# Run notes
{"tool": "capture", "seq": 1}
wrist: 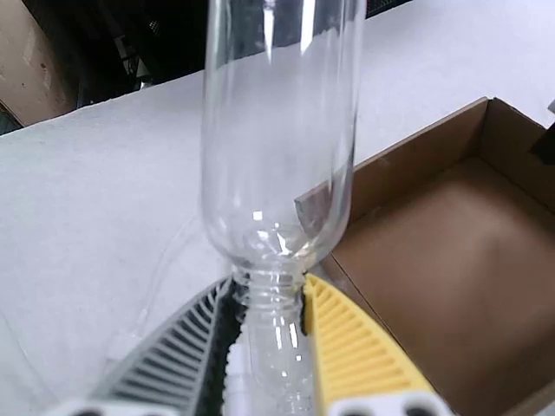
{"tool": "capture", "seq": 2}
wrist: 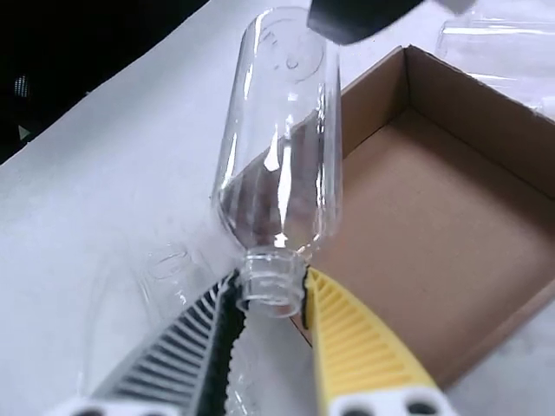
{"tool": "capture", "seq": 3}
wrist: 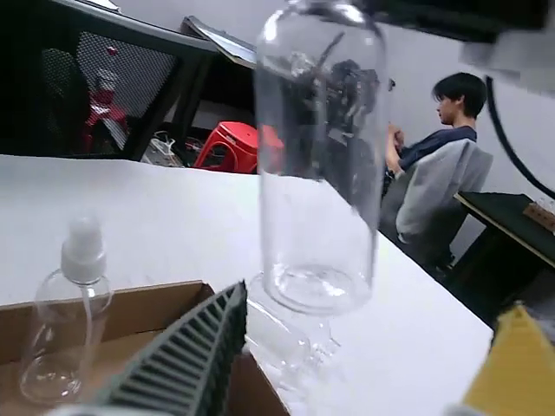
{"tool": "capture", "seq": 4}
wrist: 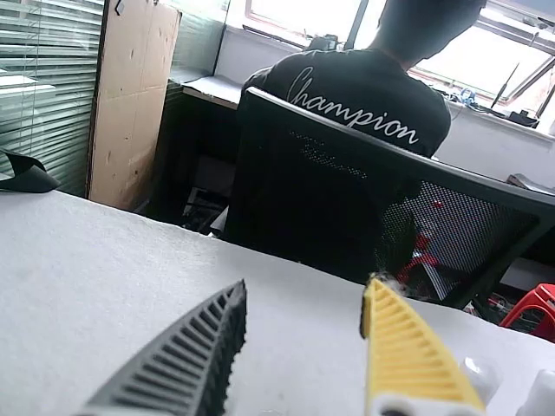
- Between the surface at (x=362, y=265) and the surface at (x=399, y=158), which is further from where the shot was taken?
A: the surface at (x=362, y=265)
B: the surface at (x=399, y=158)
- A
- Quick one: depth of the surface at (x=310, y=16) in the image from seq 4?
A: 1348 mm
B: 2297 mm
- B
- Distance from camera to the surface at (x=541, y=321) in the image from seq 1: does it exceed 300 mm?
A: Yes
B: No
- B
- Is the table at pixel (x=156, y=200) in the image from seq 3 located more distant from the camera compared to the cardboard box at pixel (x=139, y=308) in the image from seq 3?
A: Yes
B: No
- A
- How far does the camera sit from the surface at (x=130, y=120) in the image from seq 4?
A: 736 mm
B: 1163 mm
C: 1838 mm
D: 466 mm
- B
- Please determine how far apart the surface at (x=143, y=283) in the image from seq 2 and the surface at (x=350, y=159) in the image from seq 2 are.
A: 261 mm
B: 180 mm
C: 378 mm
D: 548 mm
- B
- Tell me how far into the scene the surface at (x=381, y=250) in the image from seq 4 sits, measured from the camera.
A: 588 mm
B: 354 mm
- A
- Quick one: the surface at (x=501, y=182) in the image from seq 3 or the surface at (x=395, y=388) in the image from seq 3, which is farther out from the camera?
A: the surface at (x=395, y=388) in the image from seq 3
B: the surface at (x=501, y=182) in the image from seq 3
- B
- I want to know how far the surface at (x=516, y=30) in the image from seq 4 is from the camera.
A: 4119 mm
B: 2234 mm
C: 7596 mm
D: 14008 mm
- B
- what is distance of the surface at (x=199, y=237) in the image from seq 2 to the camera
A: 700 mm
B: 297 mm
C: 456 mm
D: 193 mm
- B
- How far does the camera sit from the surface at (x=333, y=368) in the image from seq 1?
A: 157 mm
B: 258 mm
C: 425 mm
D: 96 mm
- D
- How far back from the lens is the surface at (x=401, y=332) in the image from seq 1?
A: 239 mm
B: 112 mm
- A
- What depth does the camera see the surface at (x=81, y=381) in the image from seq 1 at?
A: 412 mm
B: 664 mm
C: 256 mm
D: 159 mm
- C
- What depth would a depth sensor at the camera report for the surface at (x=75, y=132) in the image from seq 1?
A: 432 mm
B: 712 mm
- A
